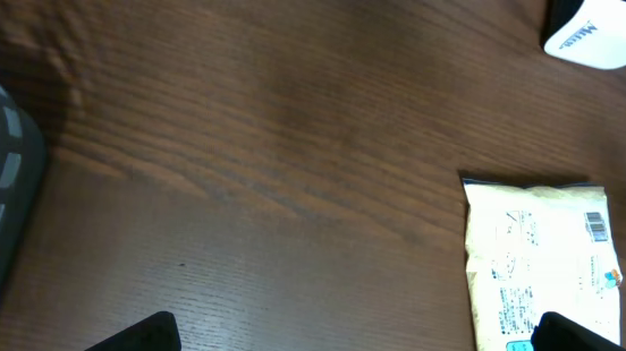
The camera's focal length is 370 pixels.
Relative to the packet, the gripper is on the left.
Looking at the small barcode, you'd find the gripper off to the left in this shot.
